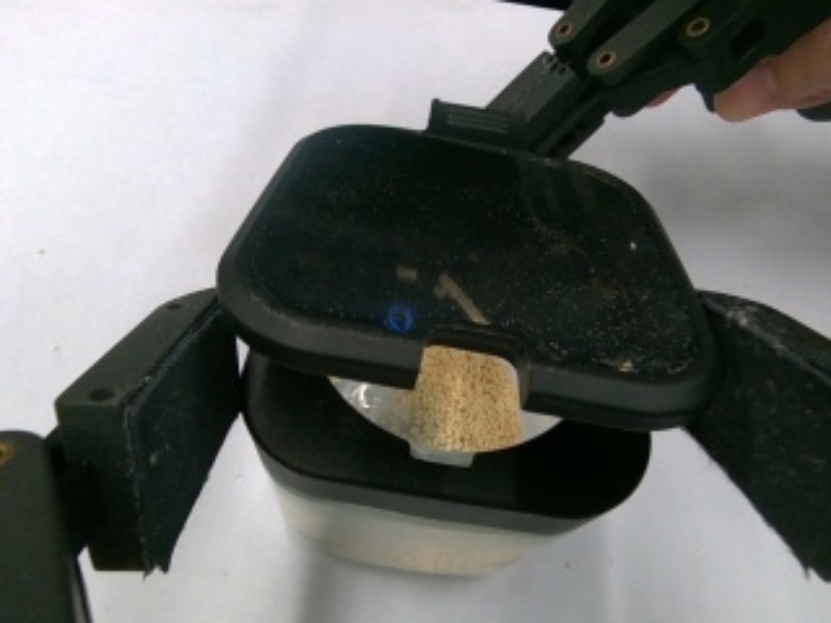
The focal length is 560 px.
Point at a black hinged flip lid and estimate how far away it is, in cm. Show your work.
Location: (421, 240)
Edge pixels: (239, 230), (702, 312)
Size in pixels = √((702 - 239)² + (312 - 230)²) = 470 px
Real size ≈ 7.1 cm
Depth = focal length · real size / size in pixels = 560 · 7.1 / 470 = 8.5 cm
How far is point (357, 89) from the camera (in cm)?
26.7
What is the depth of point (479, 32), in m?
0.30
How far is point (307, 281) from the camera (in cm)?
8.0
